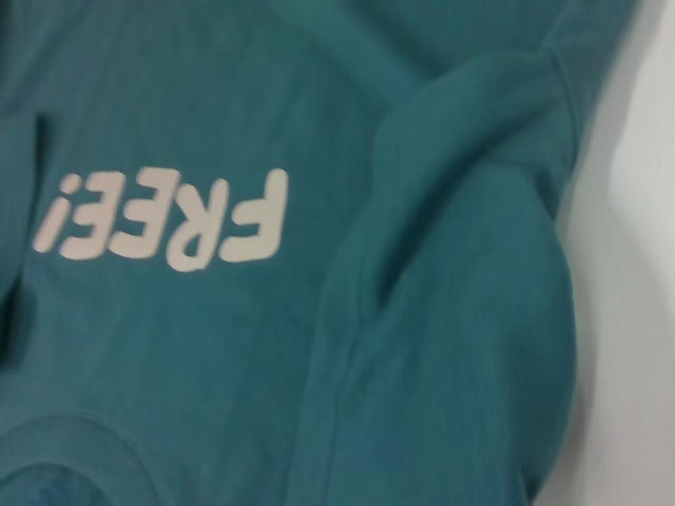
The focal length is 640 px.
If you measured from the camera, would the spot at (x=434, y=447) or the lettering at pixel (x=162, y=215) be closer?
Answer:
the spot at (x=434, y=447)
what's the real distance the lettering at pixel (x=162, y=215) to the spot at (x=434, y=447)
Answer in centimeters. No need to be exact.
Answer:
approx. 20 centimeters
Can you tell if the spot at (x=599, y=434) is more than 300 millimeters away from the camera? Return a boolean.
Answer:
false
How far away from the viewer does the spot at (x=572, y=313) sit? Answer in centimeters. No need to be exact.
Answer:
approx. 22 centimeters
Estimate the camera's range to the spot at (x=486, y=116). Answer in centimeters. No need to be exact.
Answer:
approx. 26 centimeters
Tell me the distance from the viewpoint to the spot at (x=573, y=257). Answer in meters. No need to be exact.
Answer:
approx. 0.24 meters
